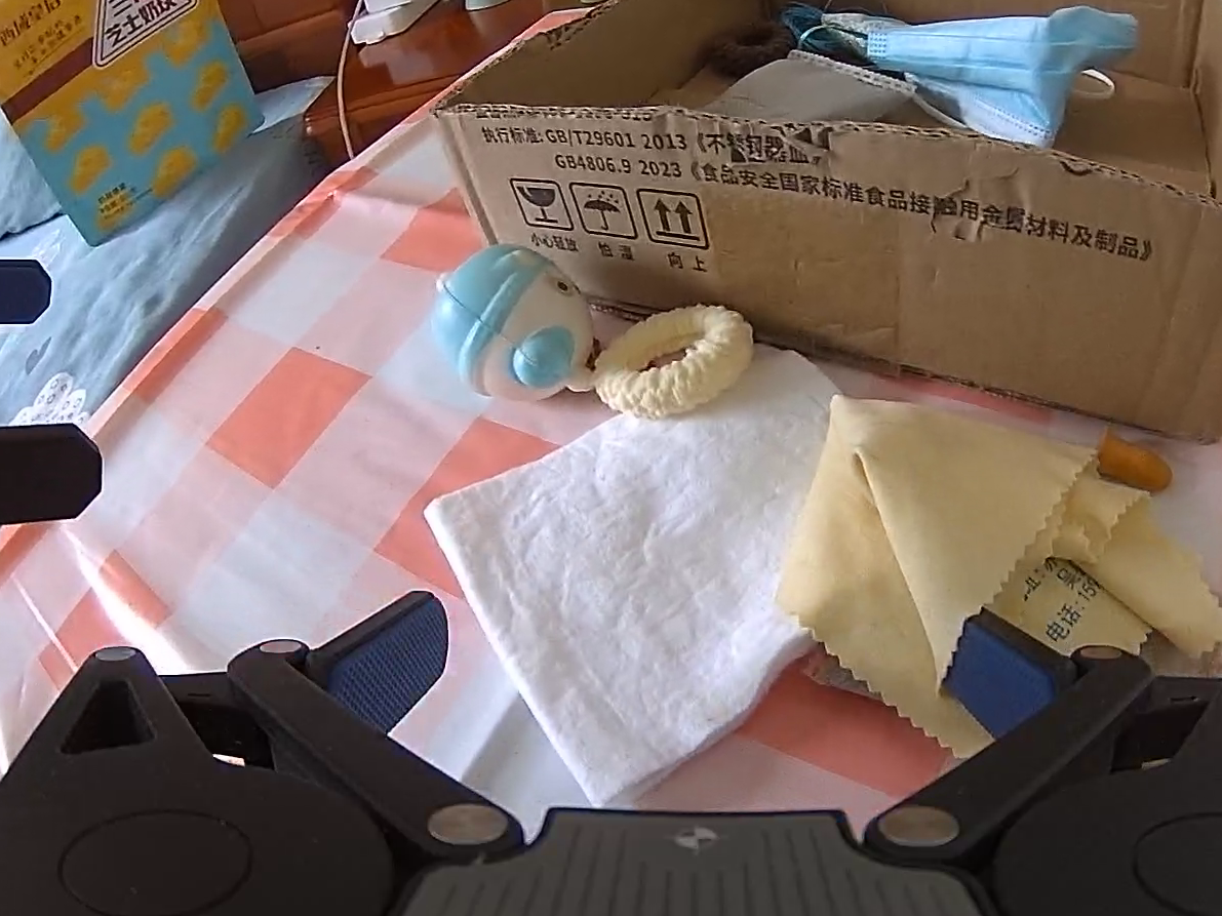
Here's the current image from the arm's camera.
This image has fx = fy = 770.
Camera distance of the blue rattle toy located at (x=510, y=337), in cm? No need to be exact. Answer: 21 centimetres
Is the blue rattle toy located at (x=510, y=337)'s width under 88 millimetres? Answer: yes
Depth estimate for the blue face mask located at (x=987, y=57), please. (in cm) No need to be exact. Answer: 23 centimetres
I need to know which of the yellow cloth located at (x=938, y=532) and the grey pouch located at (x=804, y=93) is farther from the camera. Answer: the grey pouch
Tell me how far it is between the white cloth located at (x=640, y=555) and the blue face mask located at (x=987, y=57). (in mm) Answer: 203 millimetres
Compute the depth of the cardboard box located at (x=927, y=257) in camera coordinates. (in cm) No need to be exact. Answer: 18 centimetres
